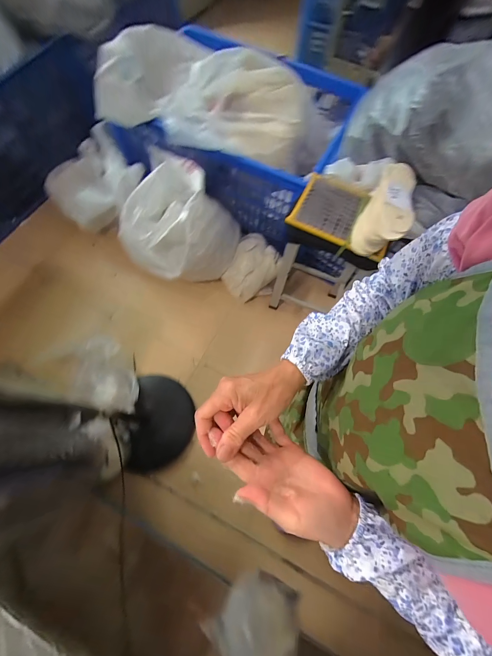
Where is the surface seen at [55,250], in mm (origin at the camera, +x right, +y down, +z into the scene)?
(-901, -368, 1259)

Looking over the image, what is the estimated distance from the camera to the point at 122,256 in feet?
4.514

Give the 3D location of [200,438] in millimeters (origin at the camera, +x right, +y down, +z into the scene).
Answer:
(-47, 114, 275)

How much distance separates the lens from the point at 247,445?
28.8 cm

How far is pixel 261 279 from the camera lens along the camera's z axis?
1.231 meters

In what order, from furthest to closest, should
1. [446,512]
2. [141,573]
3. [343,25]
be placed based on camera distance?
[343,25] → [141,573] → [446,512]

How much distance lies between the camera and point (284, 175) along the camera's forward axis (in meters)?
1.015

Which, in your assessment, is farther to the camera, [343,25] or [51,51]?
[343,25]

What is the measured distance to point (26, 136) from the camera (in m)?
1.365

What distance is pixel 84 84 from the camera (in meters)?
1.355

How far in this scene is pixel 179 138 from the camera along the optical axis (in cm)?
109.9

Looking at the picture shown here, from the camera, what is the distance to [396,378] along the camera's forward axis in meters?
0.213

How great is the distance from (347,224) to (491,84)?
53.3cm

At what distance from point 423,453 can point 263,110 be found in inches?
54.31

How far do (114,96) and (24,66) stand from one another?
22.97 inches

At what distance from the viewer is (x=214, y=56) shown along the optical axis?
1202 millimetres

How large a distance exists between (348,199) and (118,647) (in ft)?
4.706

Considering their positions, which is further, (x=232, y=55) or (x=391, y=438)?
(x=232, y=55)

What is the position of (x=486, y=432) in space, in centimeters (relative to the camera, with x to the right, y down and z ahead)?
(13.9, 6.0, 15.4)

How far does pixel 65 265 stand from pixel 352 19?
221.3cm

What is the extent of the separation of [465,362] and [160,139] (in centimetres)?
141.6

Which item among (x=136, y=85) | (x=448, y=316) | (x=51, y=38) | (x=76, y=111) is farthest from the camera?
(x=76, y=111)
